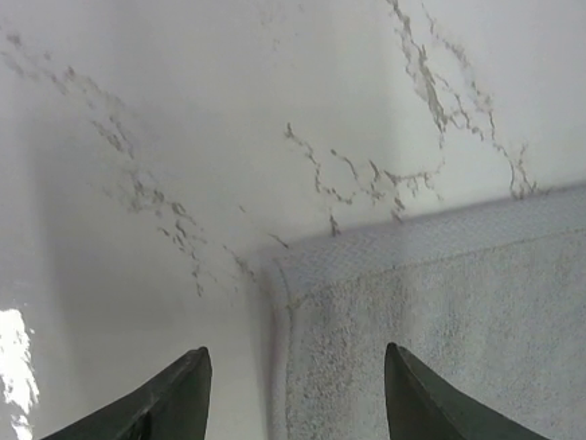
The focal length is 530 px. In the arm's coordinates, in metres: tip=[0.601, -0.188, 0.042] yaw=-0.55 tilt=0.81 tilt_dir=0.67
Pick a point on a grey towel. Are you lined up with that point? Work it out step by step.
Grey towel: at (566, 307)
Going straight down, the gripper lands at: (272, 341)
Offset right in the image ~ 0.124 m
Offset up in the image ~ 0.003 m
Image right, in the arm's axes = (cos(yaw), sin(yaw)) = (cos(-0.55), sin(-0.55)) = (0.853, -0.523)
Image up, in the arm's axes = (-sin(yaw), cos(yaw)) = (0.523, 0.853)
Move = offset right * image right + offset up * image up = 0.124 * (0.853, -0.523) + 0.003 * (0.523, 0.853) = (0.107, -0.062) m
Target = tip + move = (0.601, -0.188) + (0.107, -0.062) = (0.708, -0.250) m
Distance to move = sqrt(0.107**2 + (-0.062)**2) = 0.124 m
Lined up (within 0.02 m)? 0.124 >= 0.02, so no
